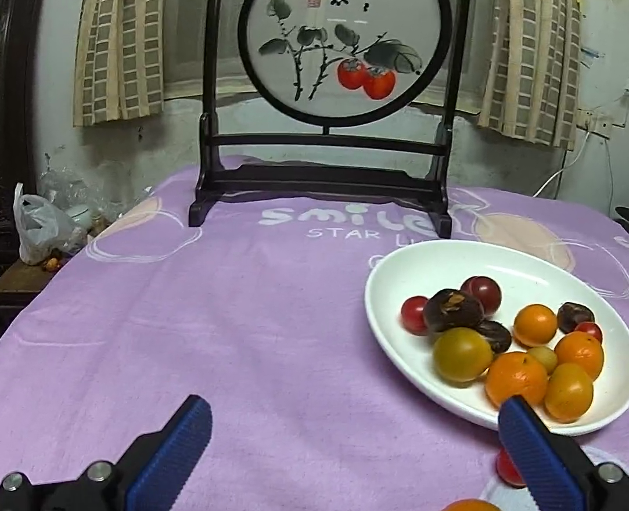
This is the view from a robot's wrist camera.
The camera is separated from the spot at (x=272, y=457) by 181 millimeters.
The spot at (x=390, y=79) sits 415 millimeters from the camera.
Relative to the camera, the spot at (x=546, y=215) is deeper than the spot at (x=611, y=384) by 323 millimeters.
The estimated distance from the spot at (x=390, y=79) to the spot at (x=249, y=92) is 745 millimeters.
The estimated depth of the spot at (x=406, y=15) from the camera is 367 millimeters.
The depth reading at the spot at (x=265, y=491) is 162 millimeters.
